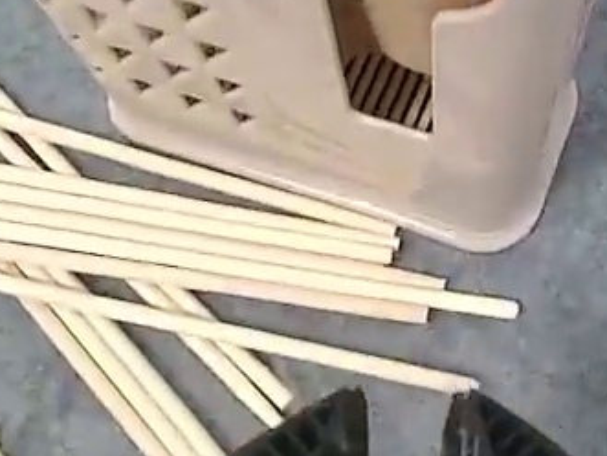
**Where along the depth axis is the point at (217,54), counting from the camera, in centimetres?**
roughly 21.6 cm

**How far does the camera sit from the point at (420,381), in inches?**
roughly 9.2 in

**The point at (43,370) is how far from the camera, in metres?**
roughly 0.259 m

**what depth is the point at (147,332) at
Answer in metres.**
roughly 0.260 m

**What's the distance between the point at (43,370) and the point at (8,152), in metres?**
roughly 0.075 m

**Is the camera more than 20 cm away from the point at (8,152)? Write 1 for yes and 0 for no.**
1

